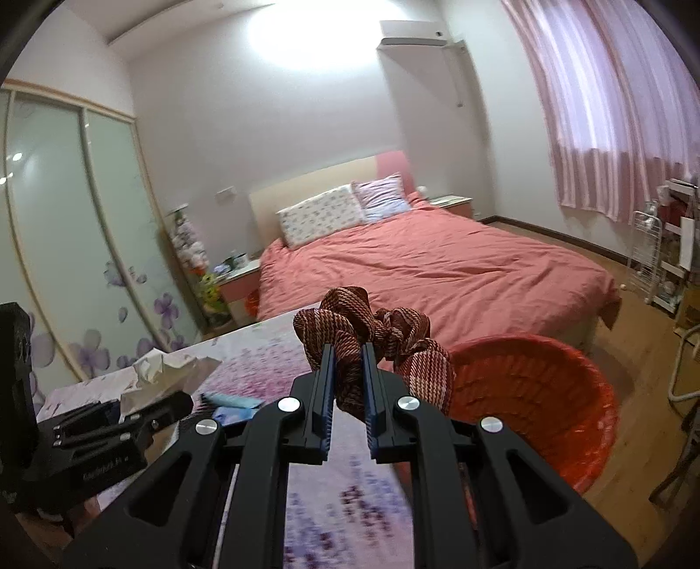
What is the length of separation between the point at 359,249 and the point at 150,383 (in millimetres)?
1571

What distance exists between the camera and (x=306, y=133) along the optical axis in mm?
2065

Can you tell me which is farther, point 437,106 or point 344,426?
point 437,106

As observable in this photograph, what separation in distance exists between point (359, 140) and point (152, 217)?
77.89 inches

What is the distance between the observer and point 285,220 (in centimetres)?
206.1

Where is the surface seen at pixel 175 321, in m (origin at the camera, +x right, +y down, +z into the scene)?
(-1.393, 0.281, 1.795)

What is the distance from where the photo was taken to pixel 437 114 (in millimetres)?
2260

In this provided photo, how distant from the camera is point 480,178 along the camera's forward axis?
261.1cm

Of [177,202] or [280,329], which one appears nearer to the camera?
[280,329]

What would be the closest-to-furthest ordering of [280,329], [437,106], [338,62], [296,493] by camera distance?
[296,493] → [280,329] → [338,62] → [437,106]

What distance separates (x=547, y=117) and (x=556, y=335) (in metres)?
2.079

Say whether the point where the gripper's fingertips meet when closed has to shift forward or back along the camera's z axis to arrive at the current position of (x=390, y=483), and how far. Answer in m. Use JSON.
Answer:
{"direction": "forward", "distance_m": 0.071}

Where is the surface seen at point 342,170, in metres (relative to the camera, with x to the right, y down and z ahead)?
(-0.068, -0.997, 2.190)

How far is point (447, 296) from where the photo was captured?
93.2cm

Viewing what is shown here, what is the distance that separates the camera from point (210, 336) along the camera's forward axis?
2.106 metres

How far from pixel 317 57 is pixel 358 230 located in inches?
68.52

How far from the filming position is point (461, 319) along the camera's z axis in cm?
76.9

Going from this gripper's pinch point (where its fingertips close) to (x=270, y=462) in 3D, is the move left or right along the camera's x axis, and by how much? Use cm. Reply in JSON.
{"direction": "left", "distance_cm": 2.0}

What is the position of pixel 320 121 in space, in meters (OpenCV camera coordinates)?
(-0.267, -1.449, 2.055)

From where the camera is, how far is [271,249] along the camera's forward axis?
2027mm

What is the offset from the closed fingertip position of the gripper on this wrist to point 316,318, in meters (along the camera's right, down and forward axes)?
(-0.017, -0.021, -0.004)

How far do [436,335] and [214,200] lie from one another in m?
2.143

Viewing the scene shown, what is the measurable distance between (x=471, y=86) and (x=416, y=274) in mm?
2650

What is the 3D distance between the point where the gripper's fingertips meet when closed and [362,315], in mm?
23

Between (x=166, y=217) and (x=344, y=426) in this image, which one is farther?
(x=166, y=217)

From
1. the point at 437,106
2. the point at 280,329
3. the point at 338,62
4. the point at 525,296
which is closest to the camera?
the point at 280,329

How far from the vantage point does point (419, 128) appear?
7.461 ft
